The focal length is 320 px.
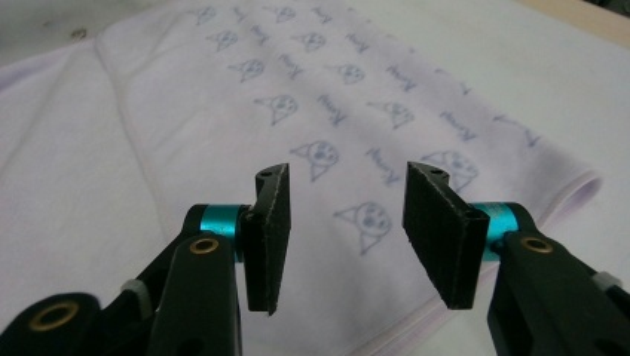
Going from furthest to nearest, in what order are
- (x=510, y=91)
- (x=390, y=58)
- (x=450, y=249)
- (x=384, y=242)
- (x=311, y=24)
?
(x=311, y=24) > (x=390, y=58) > (x=510, y=91) > (x=384, y=242) > (x=450, y=249)

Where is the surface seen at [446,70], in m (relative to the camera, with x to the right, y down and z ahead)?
(0.098, -0.079, 0.238)

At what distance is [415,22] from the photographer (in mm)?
275

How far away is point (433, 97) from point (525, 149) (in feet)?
0.219

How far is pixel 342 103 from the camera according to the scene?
229 millimetres

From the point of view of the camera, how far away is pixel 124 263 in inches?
6.95

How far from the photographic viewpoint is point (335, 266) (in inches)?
6.46

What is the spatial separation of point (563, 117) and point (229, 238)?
0.225m

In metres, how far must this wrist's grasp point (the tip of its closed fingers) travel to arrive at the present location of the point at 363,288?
0.067

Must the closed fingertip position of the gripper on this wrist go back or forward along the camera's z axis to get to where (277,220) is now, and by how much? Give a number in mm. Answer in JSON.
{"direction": "back", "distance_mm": 30}

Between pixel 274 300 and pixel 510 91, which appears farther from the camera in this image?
pixel 510 91

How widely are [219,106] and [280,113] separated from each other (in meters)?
0.049

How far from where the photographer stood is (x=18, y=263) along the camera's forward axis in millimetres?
184

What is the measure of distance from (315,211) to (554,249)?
0.127 meters

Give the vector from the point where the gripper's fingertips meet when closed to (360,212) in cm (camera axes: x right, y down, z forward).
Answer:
(1.7, 1.3, 6.7)

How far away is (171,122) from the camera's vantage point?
236 mm

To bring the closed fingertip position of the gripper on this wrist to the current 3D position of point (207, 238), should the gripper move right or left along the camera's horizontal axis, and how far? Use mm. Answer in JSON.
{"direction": "left", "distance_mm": 32}

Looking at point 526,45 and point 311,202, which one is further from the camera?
point 526,45

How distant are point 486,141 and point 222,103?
18.4 cm

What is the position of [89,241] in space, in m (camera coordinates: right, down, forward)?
(-0.131, 0.037, 0.187)

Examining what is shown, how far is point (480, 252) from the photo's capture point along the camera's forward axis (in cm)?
7.2

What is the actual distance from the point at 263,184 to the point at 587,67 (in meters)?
0.261

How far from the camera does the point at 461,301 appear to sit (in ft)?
0.249

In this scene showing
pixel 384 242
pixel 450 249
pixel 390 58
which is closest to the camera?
pixel 450 249

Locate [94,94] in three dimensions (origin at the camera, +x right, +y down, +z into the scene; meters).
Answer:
(-0.181, -0.069, 0.264)

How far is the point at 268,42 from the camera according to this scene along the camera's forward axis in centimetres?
28.1
